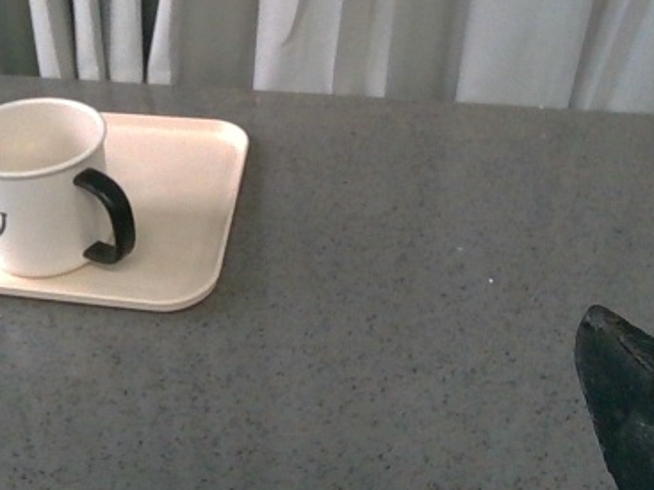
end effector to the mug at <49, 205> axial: 272 millimeters.
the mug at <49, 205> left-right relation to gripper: Left.
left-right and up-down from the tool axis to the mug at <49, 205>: Left by 112 millimeters; down by 159 millimeters.
